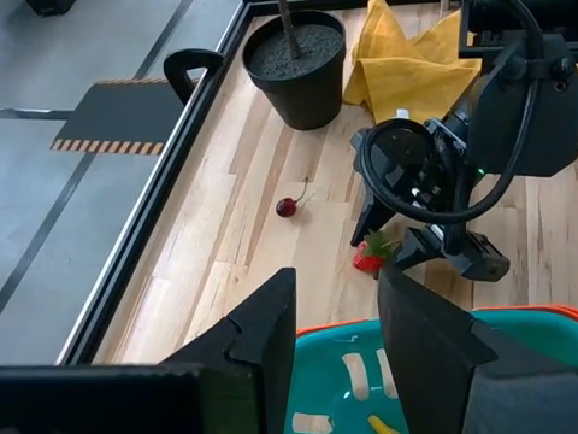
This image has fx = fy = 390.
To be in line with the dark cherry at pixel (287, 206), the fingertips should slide 3.4 centimetres left.
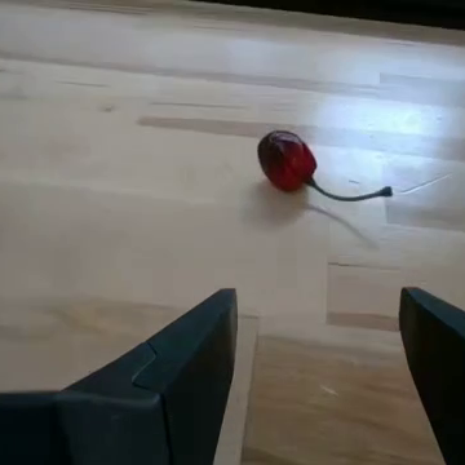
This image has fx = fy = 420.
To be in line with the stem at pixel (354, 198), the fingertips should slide 1.8 centimetres right.
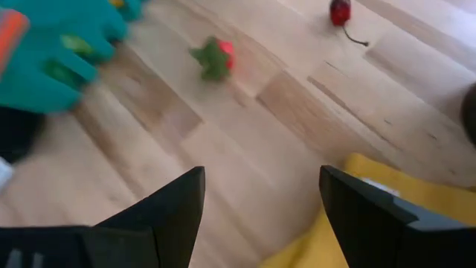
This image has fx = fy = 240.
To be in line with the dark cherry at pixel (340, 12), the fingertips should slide 7.3 centimetres right.
